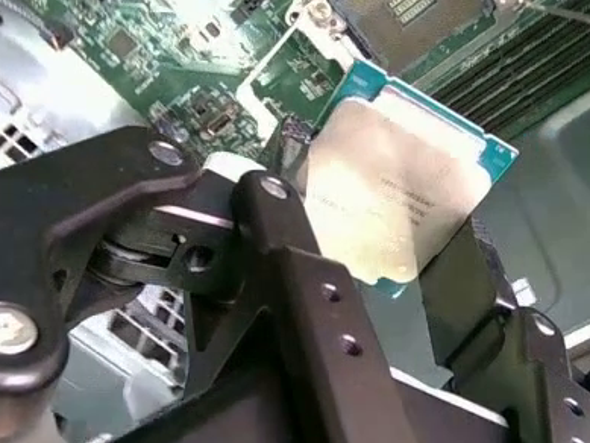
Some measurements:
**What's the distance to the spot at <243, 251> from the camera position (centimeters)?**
Estimated at 10.3 centimeters.

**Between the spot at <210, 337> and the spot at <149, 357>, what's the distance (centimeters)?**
About 22.8 centimeters, straight-line.

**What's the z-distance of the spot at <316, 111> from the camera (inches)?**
I'd say 12.4 inches.

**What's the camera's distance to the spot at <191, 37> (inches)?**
11.7 inches, roughly.

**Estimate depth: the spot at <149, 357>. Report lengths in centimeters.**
31.9 centimeters or so.

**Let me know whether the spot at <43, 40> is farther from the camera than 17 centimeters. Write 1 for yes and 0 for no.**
1

